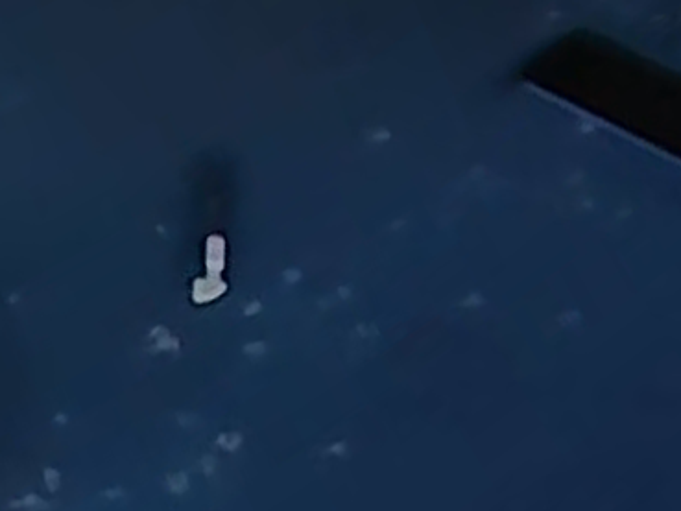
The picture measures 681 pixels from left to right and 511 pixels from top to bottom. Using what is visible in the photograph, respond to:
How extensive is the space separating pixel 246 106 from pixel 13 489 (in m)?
0.310

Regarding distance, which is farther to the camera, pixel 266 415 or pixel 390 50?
pixel 390 50

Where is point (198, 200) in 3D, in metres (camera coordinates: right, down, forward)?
(-0.079, -0.031, 0.779)

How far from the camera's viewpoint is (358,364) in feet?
2.305

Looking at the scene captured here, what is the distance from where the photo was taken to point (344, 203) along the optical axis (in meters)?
0.787

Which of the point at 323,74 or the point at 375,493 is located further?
the point at 323,74

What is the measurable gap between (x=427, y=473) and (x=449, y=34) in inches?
14.55

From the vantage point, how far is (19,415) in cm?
67.0

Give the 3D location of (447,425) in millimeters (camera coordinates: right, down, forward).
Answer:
(53, 83, 674)

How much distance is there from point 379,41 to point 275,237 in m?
0.208

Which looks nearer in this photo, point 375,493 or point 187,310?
point 375,493

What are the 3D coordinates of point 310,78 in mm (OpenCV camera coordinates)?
(-18, -112, 885)

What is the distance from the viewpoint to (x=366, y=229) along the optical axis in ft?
2.532

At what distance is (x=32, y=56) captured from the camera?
897 millimetres

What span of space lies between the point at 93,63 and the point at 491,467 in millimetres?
398

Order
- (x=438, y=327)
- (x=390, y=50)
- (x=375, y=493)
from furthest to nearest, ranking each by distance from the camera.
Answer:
1. (x=390, y=50)
2. (x=438, y=327)
3. (x=375, y=493)

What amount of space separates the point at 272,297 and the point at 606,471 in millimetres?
202

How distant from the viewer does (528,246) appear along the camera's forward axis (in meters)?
0.757

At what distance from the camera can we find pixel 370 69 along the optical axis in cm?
89.3

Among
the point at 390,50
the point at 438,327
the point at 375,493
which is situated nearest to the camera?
the point at 375,493

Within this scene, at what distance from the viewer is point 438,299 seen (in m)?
0.733

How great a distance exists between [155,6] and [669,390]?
18.04 inches

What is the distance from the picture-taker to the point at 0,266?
740mm
